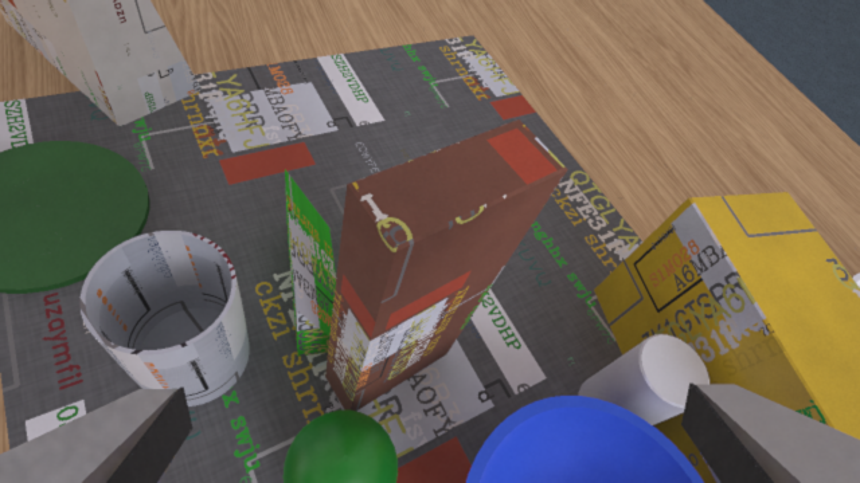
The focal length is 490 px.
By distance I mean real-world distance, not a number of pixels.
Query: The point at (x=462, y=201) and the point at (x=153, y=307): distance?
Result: 163 mm
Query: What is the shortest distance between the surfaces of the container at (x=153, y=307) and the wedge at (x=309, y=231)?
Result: 20 mm
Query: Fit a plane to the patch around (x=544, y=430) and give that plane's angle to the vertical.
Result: 29°
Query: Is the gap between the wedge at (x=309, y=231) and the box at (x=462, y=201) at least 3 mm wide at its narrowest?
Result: yes
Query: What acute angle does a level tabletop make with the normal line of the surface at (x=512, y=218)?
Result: 0°
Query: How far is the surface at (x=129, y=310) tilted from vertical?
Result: 1°
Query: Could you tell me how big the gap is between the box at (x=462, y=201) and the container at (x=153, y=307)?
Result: 35 mm
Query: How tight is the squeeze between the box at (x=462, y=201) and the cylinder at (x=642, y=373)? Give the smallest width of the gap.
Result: 69 mm
